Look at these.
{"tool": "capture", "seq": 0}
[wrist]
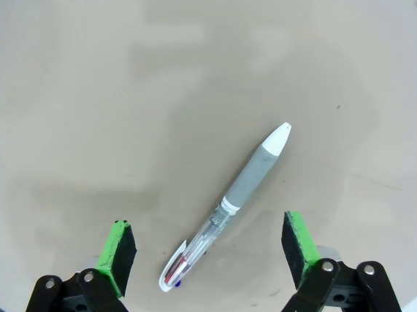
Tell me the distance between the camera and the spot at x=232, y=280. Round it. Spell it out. Eighteen centimetres.
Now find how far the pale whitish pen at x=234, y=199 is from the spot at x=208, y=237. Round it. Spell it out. Three centimetres.
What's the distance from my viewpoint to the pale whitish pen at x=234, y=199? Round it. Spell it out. Fourteen centimetres.
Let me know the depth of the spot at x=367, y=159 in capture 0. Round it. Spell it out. Fourteen centimetres.
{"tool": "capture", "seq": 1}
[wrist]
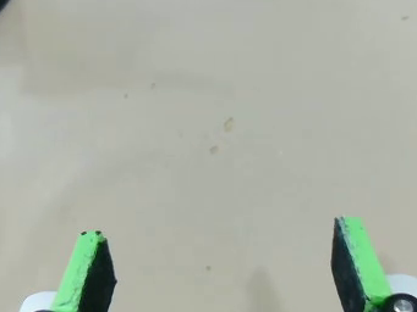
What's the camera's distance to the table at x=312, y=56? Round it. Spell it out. Thirty-three centimetres.
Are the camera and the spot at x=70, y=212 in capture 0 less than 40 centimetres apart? Yes.
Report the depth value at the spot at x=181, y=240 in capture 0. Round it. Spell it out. Sixteen centimetres.
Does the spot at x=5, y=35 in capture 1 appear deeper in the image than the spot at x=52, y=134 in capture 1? Yes.
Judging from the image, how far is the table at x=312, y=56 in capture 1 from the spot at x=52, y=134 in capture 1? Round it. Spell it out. Twenty-four centimetres.
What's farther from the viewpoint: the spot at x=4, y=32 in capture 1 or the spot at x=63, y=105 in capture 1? The spot at x=4, y=32 in capture 1.
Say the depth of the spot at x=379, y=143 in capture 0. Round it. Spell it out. Fourteen centimetres.
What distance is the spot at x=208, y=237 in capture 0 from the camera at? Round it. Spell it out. Sixteen centimetres.
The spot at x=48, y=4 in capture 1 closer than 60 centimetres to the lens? Yes.
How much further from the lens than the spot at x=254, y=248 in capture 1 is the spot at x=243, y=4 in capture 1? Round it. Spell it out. Six centimetres.
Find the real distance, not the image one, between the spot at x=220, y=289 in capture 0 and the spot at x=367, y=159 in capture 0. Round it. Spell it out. Fourteen centimetres.
